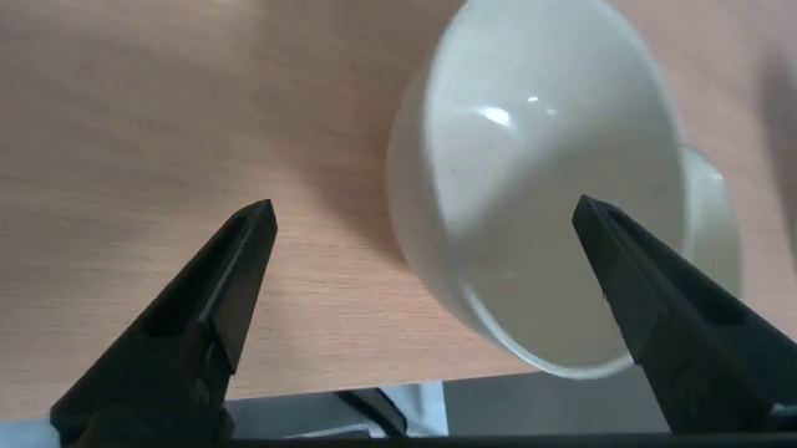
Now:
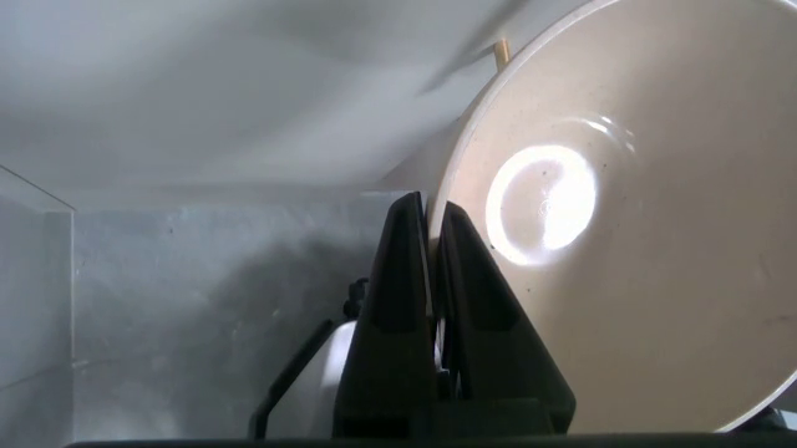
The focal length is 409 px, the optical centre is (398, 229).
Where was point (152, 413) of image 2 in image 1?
out of view
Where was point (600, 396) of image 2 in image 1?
out of view
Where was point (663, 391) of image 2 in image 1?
out of view
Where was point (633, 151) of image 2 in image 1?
out of view
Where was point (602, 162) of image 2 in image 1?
out of view
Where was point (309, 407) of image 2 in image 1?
out of view
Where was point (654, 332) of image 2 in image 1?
out of view
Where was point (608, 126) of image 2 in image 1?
out of view
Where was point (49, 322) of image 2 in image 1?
out of view
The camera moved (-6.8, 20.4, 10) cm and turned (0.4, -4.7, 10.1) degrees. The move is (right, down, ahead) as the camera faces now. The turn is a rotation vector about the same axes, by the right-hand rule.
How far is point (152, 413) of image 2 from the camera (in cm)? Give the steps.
Same point in image 1: out of view, so can't triangulate
Estimated depth ≈ 64.9 cm
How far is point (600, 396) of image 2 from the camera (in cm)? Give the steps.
Same point in image 1: out of view, so can't triangulate
Estimated depth ≈ 16.5 cm
